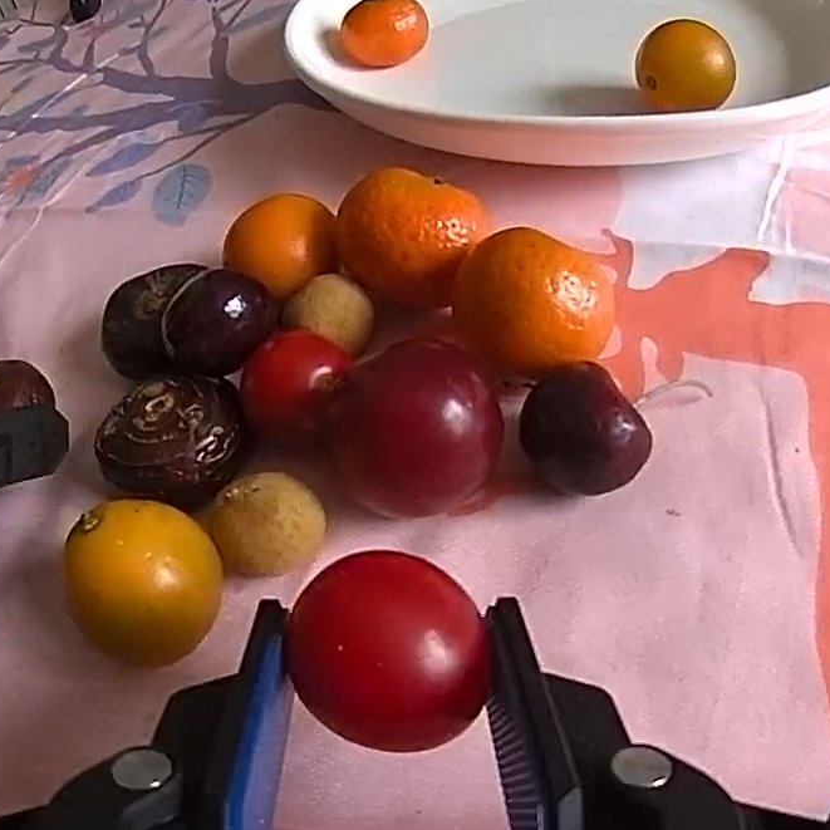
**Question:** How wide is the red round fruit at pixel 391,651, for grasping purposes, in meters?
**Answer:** 0.029m.

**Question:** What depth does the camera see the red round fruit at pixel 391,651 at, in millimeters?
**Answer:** 103mm.

